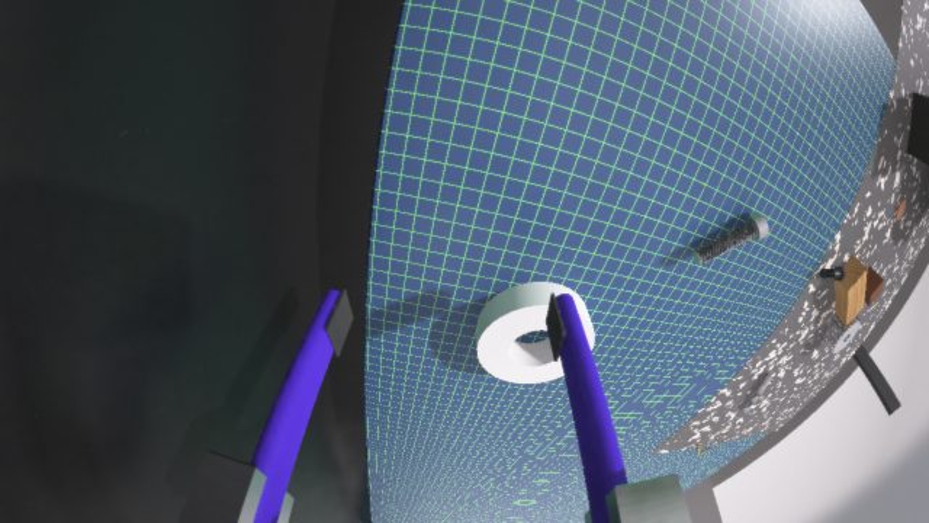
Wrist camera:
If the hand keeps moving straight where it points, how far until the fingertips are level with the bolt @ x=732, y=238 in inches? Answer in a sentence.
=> Measured along the approach axis, the fingertips are short of the bolt @ x=732, y=238 by 0.9 in.
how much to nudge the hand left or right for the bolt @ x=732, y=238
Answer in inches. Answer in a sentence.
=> The sideways correction needed to align the end effector with the bolt @ x=732, y=238 is 6.2 in right.
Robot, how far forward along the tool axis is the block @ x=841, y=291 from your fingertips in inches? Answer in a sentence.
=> Looking down the gripper's axis, the fingertips are behind the block @ x=841, y=291 by 0.8 in.
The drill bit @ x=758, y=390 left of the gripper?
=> no
